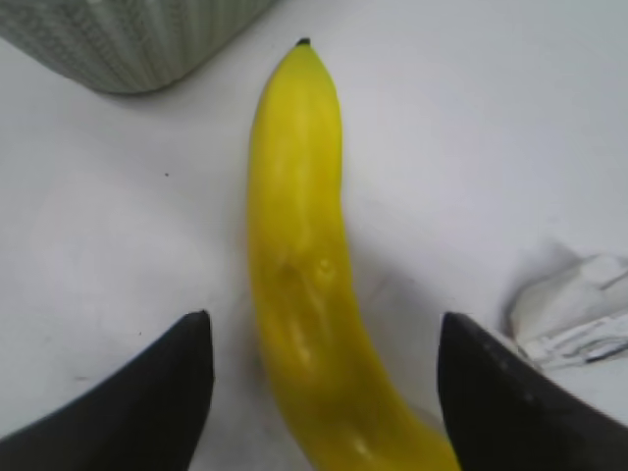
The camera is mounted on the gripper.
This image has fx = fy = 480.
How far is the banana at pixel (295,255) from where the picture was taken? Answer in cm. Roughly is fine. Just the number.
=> 15
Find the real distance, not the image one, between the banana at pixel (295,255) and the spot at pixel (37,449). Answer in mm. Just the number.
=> 90
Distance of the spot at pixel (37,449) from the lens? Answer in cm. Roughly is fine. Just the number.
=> 6
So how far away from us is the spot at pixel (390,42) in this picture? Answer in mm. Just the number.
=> 203
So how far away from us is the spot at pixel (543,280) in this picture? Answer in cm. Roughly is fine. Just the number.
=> 19
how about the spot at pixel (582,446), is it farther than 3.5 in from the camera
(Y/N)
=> N
